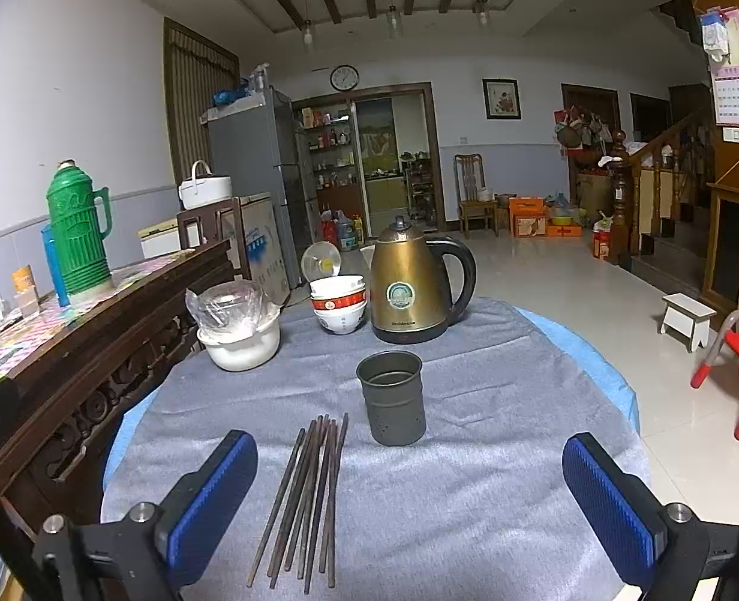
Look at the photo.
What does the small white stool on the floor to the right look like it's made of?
It looks like it's made of plastic or painted wood.
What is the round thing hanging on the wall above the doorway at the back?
A wall clock.
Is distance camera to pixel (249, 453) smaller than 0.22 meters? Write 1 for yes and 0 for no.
1
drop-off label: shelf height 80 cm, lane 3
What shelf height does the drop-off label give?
The label gives a shelf height of 80 cm.
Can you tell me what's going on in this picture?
A gripper's two blue-padded jaws reach over a cloth-covered round table with household items on it, in a tiled room with a staircase and a fridge.
